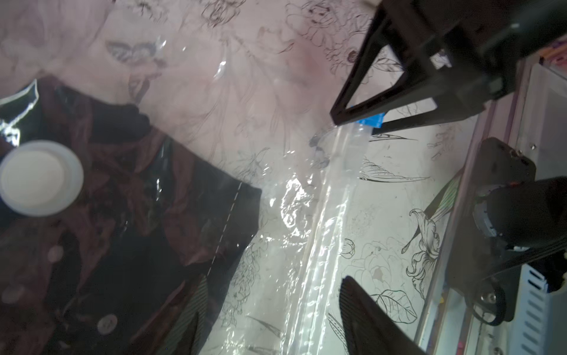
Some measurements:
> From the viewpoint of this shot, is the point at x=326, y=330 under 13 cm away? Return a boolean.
False
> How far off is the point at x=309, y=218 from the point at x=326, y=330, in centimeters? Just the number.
10.0
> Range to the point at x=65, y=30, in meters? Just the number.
0.232
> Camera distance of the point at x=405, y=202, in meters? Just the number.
0.237
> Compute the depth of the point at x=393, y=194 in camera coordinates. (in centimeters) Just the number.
23.8
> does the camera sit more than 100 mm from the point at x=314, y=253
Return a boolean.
True
